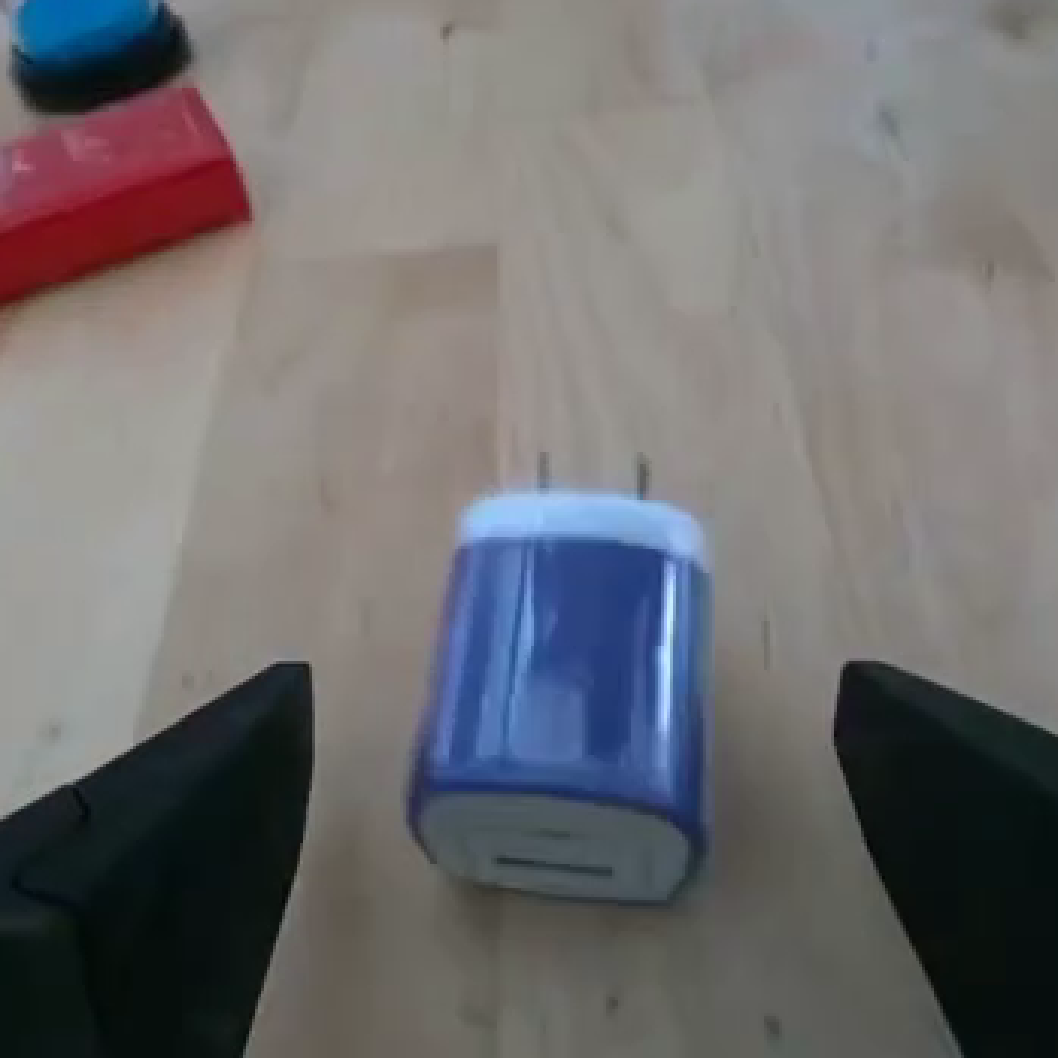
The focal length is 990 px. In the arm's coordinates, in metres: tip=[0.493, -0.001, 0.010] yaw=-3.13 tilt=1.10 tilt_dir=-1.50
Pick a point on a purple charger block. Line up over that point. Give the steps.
Purple charger block: pixel (562, 695)
Where the gripper would land: (571, 692)
Error right in the picture ≈ -0.001 m
Error up in the picture ≈ -0.010 m
Picture right, in the arm's axes = (cos(yaw), sin(yaw)) = (cos(-3.13), sin(-3.13)) = (-1.000, -0.012)
Picture up, in the arm's axes = (-sin(yaw), cos(yaw)) = (0.012, -1.000)
Move = error right · picture right + error up · picture up = -0.001 · (-1.000, -0.012) + (-0.010) · (0.012, -1.000) = (0.001, 0.010) m
Goal = tip + move = (0.493, -0.001) + (0.001, 0.010) = (0.494, 0.009) m
Length of the move = √(0.001² + 0.010²) = 0.010 m
Lined up before the move (within 0.02 m)? 0.010 < 0.02, so yes
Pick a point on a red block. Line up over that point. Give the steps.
Red block: pixel (80, 198)
Where the gripper would land: (571, 692)
Error right in the picture ≈ -0.087 m
Error up in the picture ≈ 0.112 m
Picture right, in the arm's axes = (cos(yaw), sin(yaw)) = (cos(-3.13), sin(-3.13)) = (-1.000, -0.012)
Picture up, in the arm's axes = (-sin(yaw), cos(yaw)) = (0.012, -1.000)
Move = error right · picture right + error up · picture up = -0.087 · (-1.000, -0.012) + 0.112 · (0.012, -1.000) = (0.088, -0.111) m
Goal = tip + move = (0.493, -0.001) + (0.088, -0.111) = (0.581, -0.112) m
Length of the move = √(0.088² + (-0.111)²) = 0.142 m
Lined up before the move (within 0.02 m)? 0.142 ≥ 0.02, so no
